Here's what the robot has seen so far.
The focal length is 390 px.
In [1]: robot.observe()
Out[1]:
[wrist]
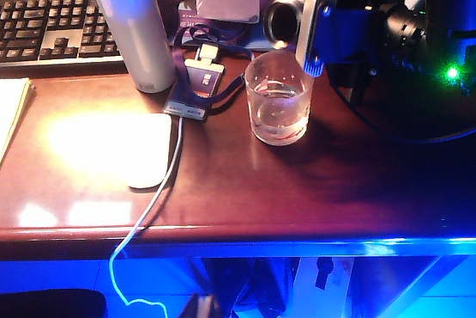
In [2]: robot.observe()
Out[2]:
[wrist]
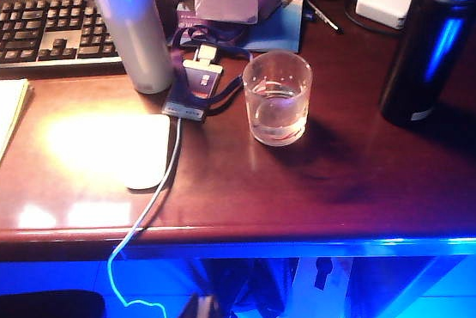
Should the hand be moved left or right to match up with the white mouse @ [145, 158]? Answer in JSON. {"estimate": "left"}
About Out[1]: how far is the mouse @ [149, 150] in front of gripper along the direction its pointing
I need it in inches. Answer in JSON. {"estimate_in": 14.3}
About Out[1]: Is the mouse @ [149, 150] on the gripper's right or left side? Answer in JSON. {"estimate": "left"}
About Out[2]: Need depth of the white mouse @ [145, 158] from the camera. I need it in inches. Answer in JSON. {"estimate_in": 19.2}
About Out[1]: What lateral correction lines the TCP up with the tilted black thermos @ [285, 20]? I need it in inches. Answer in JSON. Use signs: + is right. {"right_in": 2.0}
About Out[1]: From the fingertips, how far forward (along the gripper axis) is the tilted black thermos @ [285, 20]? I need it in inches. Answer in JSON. {"estimate_in": 13.5}
